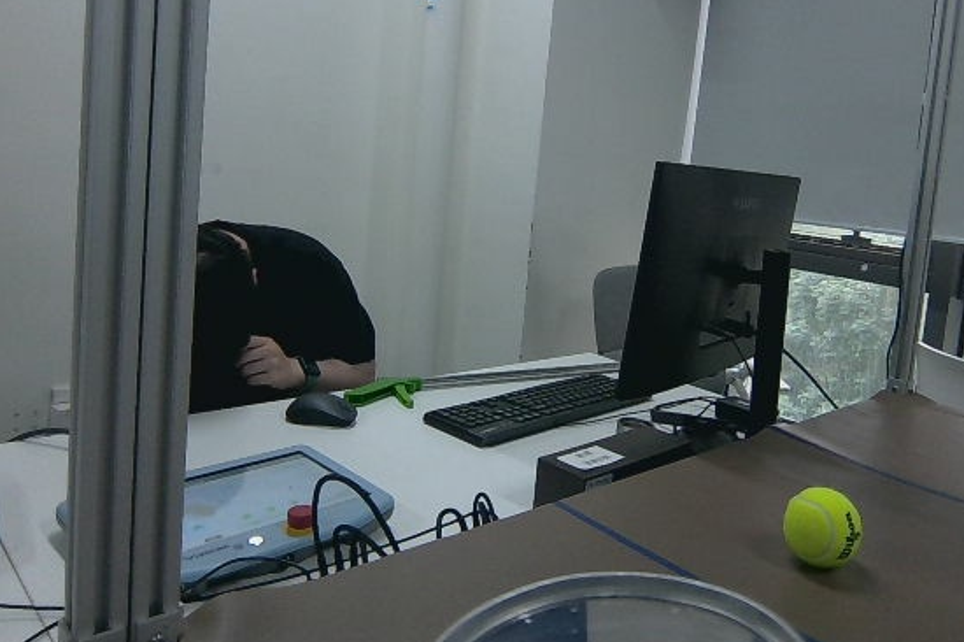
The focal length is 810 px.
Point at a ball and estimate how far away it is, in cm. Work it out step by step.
Position in the image: (822, 527)
Edge pixels: (822, 488), (822, 567)
Size in pixels = 567 - 488 = 79 px
Physical size ≈ 6.6 cm
Distance = focal length * physical size / size in pixels = 810 * 6.6 / 79 = 67.7 cm
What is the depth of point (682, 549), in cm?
73.7
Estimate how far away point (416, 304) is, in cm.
270.7
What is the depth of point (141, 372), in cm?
49.5
